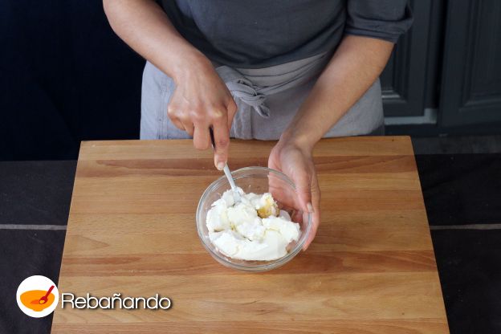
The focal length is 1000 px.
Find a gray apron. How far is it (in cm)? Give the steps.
Pixel: (261, 101)
Edges: (143, 101), (381, 101)
Apparent size = 381 - 143 = 238 px
True size ≈ 39.8 cm
Depth = focal length * true size / apparent size = 1000 * 39.8 / 238 = 167.2 cm
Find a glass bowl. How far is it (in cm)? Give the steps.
Pixel: (255, 186)
Edges: (197, 221), (299, 205)
Apparent size = sqrt((299 - 197)^2 + (221 - 205)^2) = 103 px
True size ≈ 15.4 cm
Depth = focal length * true size / apparent size = 1000 * 15.4 / 103 = 149.5 cm
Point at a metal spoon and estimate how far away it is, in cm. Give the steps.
Pixel: (226, 172)
Edges: (209, 128), (238, 201)
Apparent size = sqrt((238 - 209)^2 + (201 - 128)^2) = 79 px
True size ≈ 11.6 cm
Depth = focal length * true size / apparent size = 1000 * 11.6 / 79 = 146.8 cm
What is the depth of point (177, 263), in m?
1.44
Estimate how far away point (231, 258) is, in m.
1.40
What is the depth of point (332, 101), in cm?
157.2
